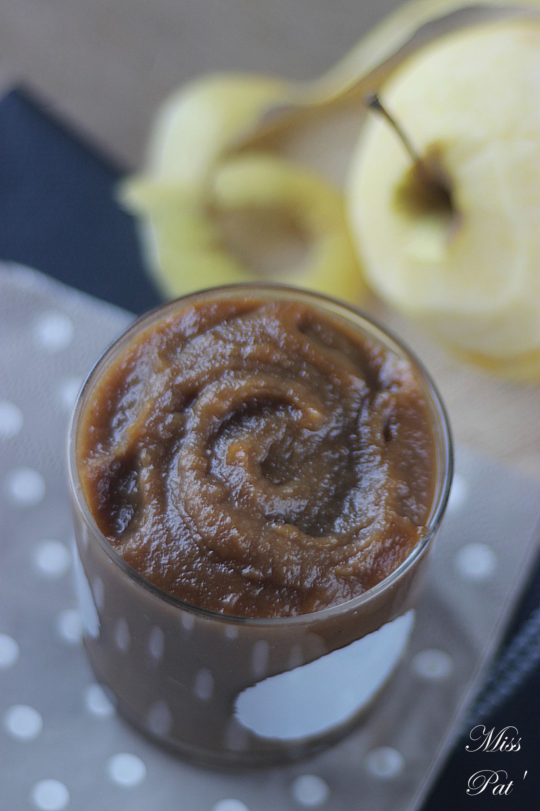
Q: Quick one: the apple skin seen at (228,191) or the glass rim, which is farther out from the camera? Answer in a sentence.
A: The apple skin is the farther one.
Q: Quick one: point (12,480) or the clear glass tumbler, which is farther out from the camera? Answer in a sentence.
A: Point (12,480) is the farther one.
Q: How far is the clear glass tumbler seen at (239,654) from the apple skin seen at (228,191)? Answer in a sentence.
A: That's roughly 5.8 inches.
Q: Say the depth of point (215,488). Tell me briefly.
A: Close to 9.4 inches.
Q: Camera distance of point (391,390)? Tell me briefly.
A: Estimated at 10.1 inches.
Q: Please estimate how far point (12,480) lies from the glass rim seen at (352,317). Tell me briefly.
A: Straight line: 3.3 inches.
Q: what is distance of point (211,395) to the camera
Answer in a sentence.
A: The camera is 9.7 inches from point (211,395).
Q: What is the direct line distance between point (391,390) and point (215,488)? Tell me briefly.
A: Somewhere around 1.6 inches.
